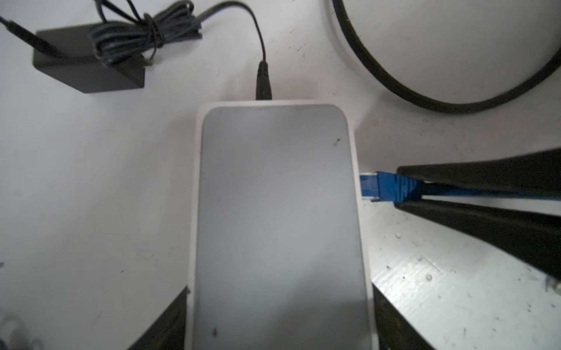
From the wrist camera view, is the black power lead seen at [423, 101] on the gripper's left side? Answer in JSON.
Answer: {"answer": false}
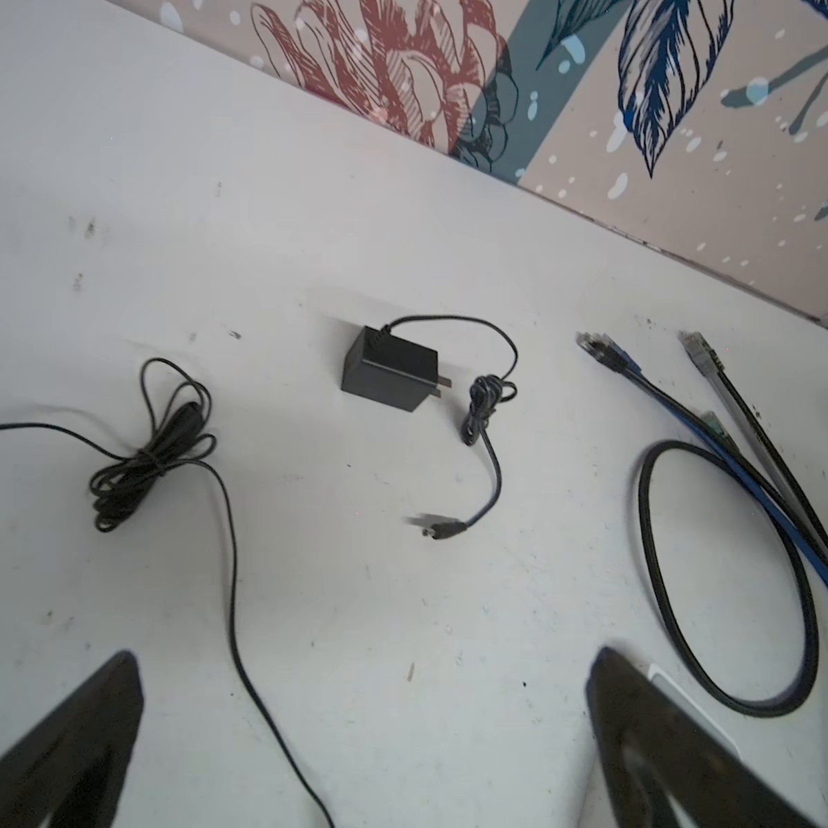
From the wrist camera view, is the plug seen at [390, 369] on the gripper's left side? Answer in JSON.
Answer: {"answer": false}
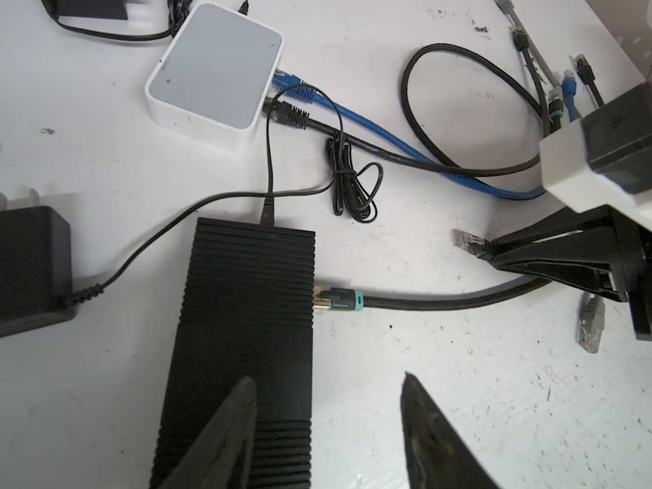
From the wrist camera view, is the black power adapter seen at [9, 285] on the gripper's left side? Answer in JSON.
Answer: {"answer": true}
